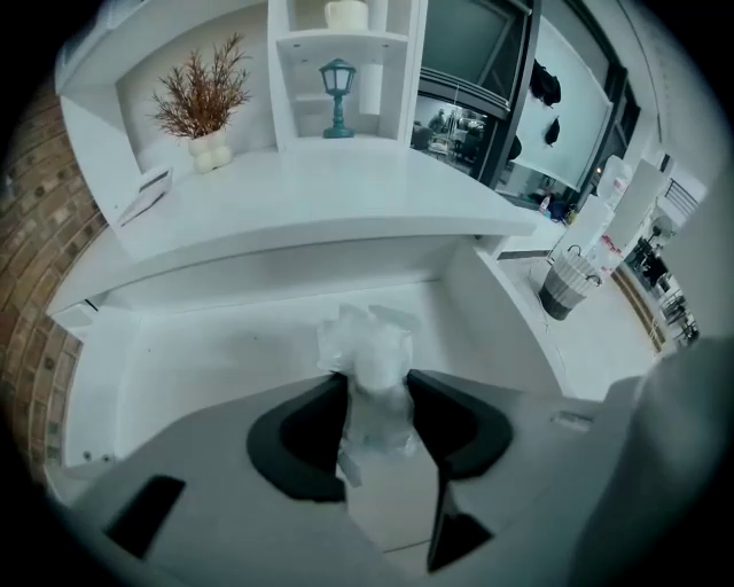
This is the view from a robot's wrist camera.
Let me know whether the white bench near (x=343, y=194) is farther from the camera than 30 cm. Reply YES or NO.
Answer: NO
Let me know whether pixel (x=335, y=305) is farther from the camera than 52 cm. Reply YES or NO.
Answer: NO
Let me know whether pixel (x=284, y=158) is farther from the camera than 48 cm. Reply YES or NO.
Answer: NO
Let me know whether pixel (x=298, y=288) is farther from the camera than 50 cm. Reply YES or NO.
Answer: NO
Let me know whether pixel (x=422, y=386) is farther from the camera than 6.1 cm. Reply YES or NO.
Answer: YES
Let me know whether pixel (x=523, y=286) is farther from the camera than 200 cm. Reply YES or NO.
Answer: NO
